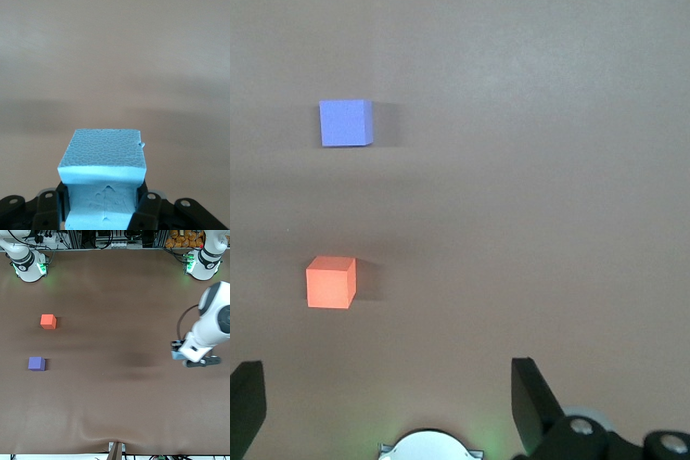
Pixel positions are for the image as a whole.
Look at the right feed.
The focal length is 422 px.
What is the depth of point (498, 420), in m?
0.719
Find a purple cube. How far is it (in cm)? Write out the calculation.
Position in the image: (345, 124)
Edges: (320, 123), (373, 123)
Apparent span = 373 − 320 = 53 px
Real span ≈ 7.2 cm
Distance from the camera = focal length × real span / apparent span = 422 × 7.2 / 53 = 57.3 cm
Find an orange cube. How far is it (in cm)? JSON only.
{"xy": [329, 282], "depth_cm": 61.6}
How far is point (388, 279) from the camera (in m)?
0.671
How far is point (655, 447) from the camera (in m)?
0.095
